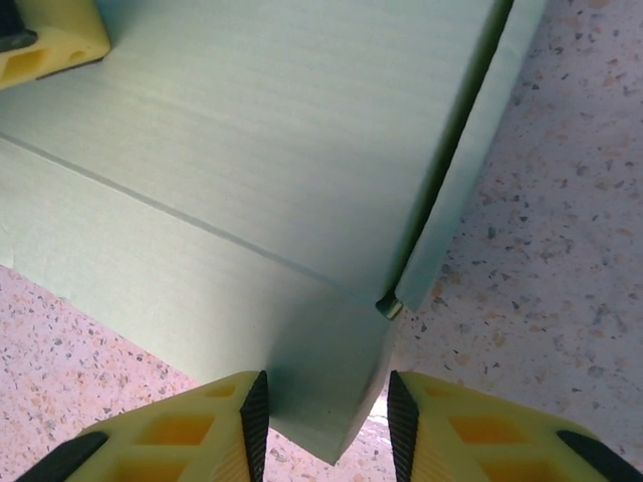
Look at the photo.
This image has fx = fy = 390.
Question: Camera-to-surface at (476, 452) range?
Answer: It's about 2.3 inches away.

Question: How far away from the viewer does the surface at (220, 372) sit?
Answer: Looks like 4.2 inches.

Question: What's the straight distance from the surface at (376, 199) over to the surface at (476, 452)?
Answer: That's roughly 2.1 inches.

